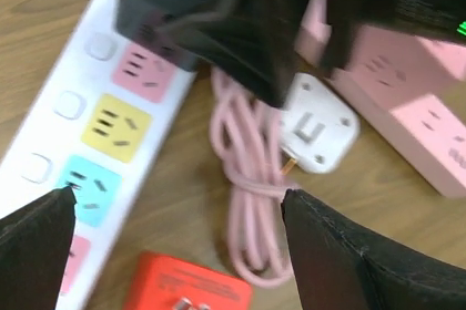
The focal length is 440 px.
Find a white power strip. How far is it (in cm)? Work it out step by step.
Position in the image: (95, 126)
Edges: (23, 122), (143, 179)
Apparent size = √((143 − 23)² + (179 − 122)²) = 133 px
Physical size ≈ 7.7 cm
Depth = focal length × physical size / apparent size = 440 × 7.7 / 133 = 25.5 cm
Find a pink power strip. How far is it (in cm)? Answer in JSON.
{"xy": [394, 79], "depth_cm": 28.3}
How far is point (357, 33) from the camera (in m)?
0.17
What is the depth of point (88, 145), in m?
0.26
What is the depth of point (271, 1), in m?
0.14
